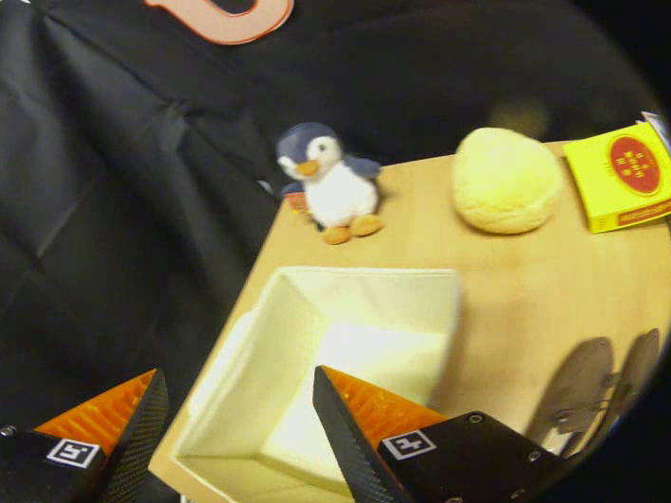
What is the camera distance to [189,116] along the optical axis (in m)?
0.772

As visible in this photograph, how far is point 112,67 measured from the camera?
57.8 cm

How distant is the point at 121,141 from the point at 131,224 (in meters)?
0.282

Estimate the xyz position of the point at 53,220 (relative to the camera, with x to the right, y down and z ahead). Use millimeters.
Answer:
(-641, -84, 498)

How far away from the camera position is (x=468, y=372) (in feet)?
1.095

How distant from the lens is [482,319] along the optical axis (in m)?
0.373

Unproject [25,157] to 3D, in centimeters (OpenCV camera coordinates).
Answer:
(-72.1, -27.5, 43.2)

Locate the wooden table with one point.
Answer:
(559, 281)

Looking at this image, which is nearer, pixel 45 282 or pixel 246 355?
pixel 246 355

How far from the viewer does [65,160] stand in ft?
1.701

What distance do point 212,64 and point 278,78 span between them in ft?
0.629

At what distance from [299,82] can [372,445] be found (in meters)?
0.752

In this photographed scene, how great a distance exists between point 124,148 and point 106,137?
6.8 cm

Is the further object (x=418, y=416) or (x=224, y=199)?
(x=224, y=199)

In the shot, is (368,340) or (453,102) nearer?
(368,340)

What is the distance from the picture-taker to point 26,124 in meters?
0.425

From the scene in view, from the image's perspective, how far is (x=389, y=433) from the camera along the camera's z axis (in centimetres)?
9.0

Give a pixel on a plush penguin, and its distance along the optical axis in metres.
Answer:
[335, 184], 0.507 metres

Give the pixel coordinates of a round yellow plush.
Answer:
[506, 181]

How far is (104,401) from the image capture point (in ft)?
0.273

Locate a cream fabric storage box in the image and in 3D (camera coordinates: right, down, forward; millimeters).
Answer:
(379, 290), at (48, 46, 320)

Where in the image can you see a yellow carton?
(626, 175)
